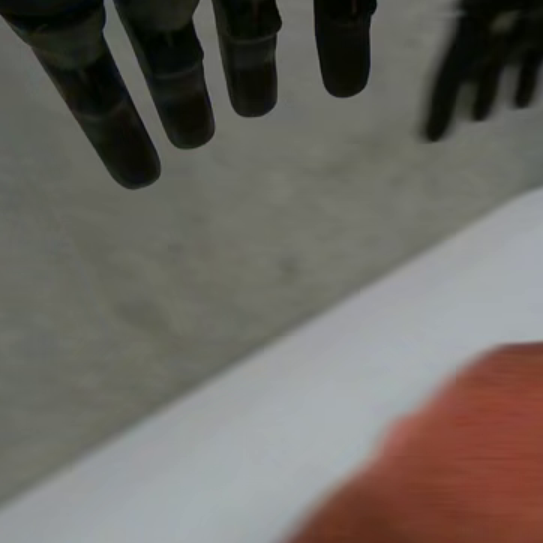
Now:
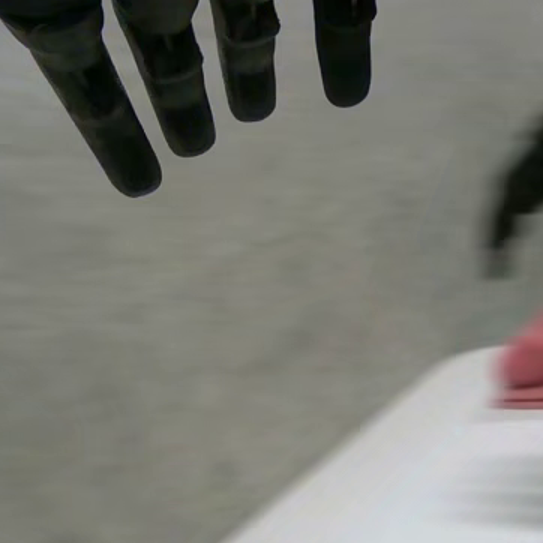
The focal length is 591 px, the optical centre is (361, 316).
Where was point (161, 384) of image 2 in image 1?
[234, 172]
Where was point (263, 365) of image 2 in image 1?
[337, 169]
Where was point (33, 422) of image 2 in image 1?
[111, 189]
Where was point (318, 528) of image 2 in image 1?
[381, 322]
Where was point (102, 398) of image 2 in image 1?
[177, 177]
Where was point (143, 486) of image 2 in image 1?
[213, 269]
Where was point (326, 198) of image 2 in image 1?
out of view
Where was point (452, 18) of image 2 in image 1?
out of view
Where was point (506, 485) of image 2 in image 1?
out of view
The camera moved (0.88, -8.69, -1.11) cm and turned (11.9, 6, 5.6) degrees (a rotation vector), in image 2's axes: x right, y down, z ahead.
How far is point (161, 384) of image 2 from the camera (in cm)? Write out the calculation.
Match in image 1: (234, 172)
Lens distortion: small
With the camera's turn undone = (234, 172) rotated by (-11.9, -6, -5.6) degrees = (164, 311)
Shift in y = 311 − 384 = -73 px
Pixels from centre = 311 − 316 = -5 px
Depth = (focal length × move down − pixels from centre × move ahead) / shift = (591 × (-8.69) − (-5) × (-1.11)) / (-73) = (-5135.79 − 5.55) / (-73) = -5141.34 / (-73) = 70.4 cm
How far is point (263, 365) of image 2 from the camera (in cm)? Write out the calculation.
Match in image 1: (337, 169)
Lens distortion: small
With the camera's turn undone = (337, 169) rotated by (-11.9, -6, -5.6) degrees = (268, 300)
Shift in y = 300 − 365 = -65 px
Pixels from centre = 300 − 316 = -16 px
Depth = (focal length × move down − pixels from centre × move ahead) / shift = (591 × (-8.69) − (-16) × (-1.11)) / (-65) = (-5135.79 − 17.76) / (-65) = -5153.55 / (-65) = 79.3 cm
